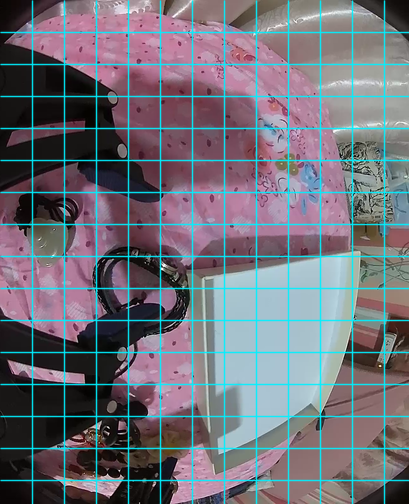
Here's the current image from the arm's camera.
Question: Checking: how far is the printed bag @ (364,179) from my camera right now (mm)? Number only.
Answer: 331

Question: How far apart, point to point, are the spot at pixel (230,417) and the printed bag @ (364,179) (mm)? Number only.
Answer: 534

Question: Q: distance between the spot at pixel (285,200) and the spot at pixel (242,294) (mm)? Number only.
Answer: 101

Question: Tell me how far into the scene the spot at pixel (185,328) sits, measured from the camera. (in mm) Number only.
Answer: 145

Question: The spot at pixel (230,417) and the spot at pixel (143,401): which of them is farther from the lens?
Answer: spot at pixel (230,417)

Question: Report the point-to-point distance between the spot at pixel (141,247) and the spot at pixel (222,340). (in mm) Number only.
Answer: 105

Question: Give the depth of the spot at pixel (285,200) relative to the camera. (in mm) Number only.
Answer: 179

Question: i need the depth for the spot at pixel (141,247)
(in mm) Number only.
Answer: 128

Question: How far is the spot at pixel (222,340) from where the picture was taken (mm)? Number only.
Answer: 161

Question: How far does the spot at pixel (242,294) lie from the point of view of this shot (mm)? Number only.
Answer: 165

